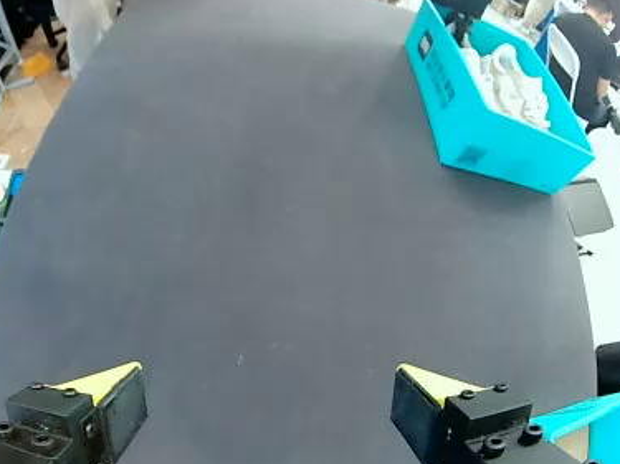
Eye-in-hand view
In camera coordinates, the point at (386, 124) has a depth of 555 mm.
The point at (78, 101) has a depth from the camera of 455 mm.
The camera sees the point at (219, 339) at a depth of 353 mm.
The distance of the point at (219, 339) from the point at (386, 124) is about 423 mm.
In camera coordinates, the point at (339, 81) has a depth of 583 mm.
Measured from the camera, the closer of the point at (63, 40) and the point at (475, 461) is the point at (475, 461).
